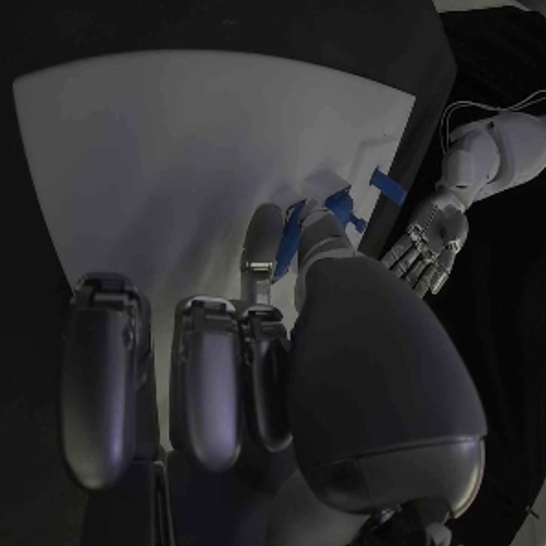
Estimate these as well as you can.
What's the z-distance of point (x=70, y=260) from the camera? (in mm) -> 76
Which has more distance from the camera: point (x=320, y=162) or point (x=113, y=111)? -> point (x=320, y=162)
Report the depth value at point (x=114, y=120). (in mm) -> 67
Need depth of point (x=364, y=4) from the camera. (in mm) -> 124
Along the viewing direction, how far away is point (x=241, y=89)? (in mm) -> 100
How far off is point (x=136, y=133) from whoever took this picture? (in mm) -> 76
